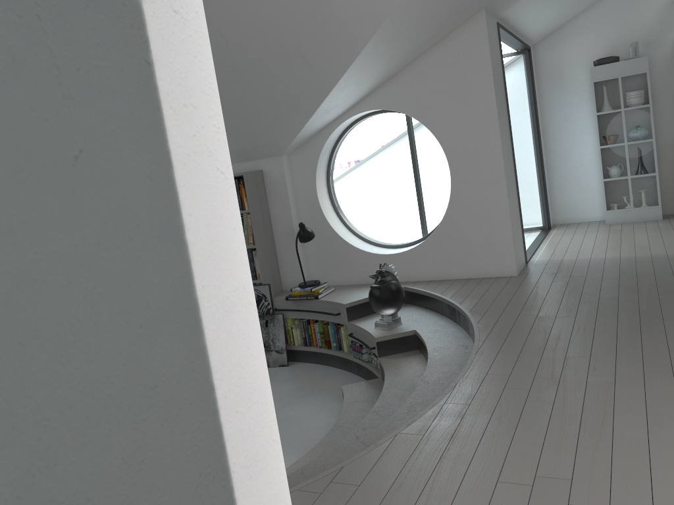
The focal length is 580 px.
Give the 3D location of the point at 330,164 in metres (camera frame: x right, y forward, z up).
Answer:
(-0.08, 6.41, 0.77)

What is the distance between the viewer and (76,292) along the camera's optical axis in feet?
2.53

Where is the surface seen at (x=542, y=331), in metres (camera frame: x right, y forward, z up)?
(1.35, 3.84, -0.63)

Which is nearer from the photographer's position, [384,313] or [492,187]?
[384,313]

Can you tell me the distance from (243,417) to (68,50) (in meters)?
0.67

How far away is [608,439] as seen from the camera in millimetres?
2399

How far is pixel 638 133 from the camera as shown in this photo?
87.3 ft

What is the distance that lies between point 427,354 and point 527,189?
2602 cm

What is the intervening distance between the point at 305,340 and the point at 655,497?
4.32m

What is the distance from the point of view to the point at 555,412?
8.86ft

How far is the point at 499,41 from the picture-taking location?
5.67 m

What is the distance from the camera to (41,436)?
71 centimetres

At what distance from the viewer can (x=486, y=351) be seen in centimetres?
363

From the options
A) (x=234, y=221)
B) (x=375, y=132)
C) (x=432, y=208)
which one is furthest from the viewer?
(x=432, y=208)

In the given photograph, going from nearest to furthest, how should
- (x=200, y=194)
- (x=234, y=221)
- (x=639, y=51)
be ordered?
(x=200, y=194)
(x=234, y=221)
(x=639, y=51)

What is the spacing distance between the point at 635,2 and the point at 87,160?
8.11 metres

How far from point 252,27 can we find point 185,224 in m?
3.83

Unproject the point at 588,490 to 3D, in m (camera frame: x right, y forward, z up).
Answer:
(0.90, 2.08, -0.91)

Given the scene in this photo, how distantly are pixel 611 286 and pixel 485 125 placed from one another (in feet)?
5.87

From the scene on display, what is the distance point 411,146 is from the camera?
23420 millimetres

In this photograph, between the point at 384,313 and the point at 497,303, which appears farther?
the point at 384,313

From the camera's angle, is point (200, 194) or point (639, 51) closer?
point (200, 194)

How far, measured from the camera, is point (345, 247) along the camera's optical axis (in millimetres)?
6213
